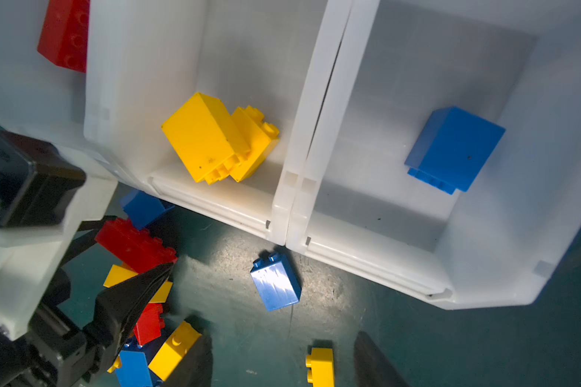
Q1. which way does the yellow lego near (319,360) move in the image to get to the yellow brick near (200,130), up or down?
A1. up

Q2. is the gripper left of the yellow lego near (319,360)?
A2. yep

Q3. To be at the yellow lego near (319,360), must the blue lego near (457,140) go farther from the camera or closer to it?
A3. farther

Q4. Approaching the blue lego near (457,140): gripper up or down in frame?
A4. up

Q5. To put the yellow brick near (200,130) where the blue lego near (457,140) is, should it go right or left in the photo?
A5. right

